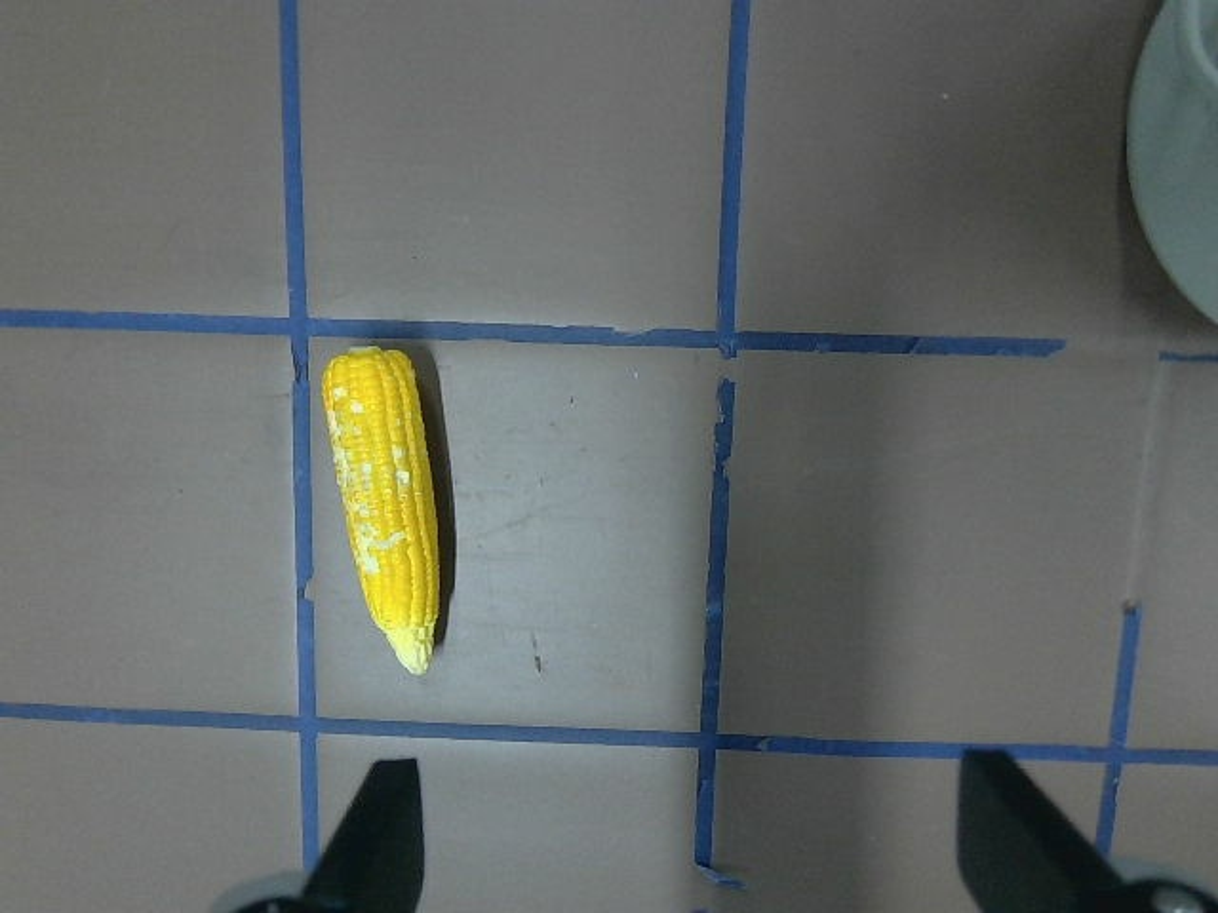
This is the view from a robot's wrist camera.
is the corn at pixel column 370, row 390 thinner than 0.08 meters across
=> yes
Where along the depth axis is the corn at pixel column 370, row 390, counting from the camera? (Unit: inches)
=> 17.9 inches
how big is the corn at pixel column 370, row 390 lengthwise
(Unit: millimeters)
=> 181 millimeters
